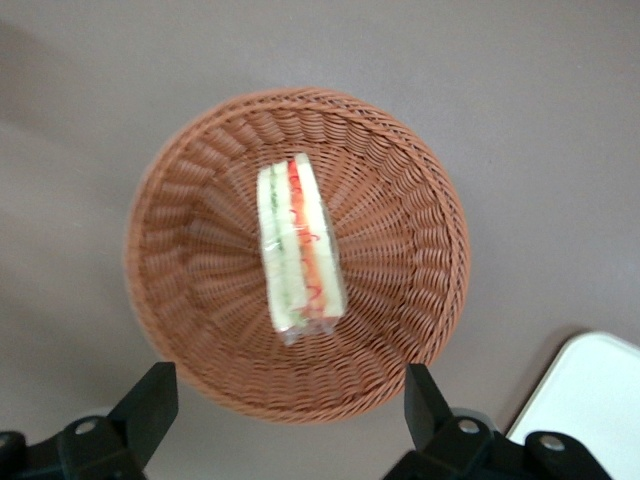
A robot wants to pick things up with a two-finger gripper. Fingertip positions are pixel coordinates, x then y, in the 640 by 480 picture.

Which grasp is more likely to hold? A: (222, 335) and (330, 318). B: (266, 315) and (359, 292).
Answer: B

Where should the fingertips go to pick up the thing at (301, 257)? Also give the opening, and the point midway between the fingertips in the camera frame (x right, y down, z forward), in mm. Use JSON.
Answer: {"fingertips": [[245, 273], [357, 248]], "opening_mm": 84, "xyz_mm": [-16, 12, 283]}

